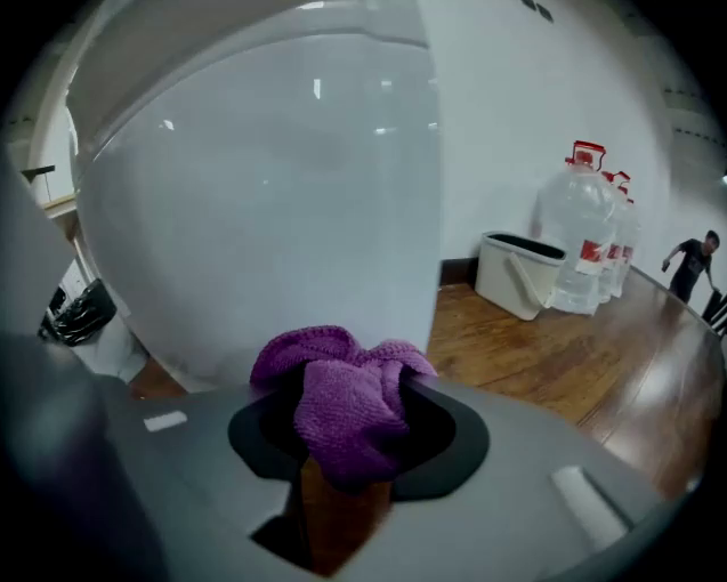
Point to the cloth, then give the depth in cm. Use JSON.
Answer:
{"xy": [340, 393], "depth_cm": 6.6}

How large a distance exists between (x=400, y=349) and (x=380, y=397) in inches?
1.04

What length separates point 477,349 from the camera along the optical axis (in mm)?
332

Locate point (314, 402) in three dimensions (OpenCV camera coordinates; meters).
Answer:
(-0.021, 0.048, 0.066)

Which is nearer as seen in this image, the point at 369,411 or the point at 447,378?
the point at 369,411

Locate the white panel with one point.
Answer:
(261, 204)

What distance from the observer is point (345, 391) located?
66 mm

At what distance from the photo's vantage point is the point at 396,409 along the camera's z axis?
0.075 metres

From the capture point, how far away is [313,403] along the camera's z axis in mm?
66

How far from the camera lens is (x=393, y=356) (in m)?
0.086

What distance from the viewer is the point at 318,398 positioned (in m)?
0.066

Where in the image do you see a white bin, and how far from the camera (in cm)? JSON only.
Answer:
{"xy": [517, 274], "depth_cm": 36.1}

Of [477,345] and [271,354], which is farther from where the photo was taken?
[477,345]

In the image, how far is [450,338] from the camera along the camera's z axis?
369 mm

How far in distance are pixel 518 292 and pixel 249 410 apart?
55.4cm

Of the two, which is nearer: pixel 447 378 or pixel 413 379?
pixel 413 379

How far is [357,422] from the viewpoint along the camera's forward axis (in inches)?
2.45

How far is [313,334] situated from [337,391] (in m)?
0.033

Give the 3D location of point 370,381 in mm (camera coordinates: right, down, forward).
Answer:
(3, 41, 74)

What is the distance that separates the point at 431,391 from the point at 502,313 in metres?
0.505
